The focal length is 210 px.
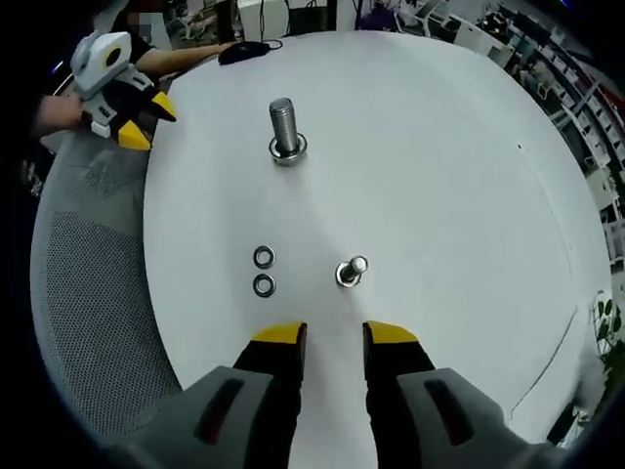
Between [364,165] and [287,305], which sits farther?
[364,165]

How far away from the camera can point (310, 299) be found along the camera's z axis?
0.157m

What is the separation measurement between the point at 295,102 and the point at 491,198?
28.1 cm

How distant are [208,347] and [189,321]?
0.097 ft

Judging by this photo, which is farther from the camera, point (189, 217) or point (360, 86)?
point (360, 86)

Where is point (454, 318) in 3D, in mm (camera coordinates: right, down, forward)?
(119, 77, 149)

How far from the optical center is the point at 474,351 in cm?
13.6

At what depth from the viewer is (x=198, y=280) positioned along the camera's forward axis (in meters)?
0.161

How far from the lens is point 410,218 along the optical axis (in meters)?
0.179

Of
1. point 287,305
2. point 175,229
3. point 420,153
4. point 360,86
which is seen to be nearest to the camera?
point 287,305

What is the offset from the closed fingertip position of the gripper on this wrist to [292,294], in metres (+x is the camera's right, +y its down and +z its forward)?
(-0.037, -0.006, 0.031)

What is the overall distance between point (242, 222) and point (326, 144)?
0.119 meters

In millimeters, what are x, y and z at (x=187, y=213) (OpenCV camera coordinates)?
(-144, -21, 182)

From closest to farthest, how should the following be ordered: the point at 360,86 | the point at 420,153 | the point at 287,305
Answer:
the point at 287,305 → the point at 420,153 → the point at 360,86

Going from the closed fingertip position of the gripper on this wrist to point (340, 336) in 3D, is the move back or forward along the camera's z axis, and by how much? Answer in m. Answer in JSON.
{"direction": "forward", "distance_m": 0.020}

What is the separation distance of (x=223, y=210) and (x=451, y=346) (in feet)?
0.825

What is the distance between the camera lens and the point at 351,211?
7.14 inches

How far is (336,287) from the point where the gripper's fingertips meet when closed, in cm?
3.5

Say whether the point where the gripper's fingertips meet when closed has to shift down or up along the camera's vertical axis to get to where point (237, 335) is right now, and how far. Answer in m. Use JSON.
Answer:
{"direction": "down", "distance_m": 0.030}

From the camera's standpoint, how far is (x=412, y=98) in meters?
0.243

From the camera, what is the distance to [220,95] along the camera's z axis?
25.2 cm

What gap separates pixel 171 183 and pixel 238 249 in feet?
0.451

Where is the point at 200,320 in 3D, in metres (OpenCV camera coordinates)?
(-0.111, 0.079, 0.149)

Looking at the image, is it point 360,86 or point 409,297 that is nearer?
point 409,297

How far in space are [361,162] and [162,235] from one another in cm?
22.9

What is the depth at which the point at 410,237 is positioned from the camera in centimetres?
17.3

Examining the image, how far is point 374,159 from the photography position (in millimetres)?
200
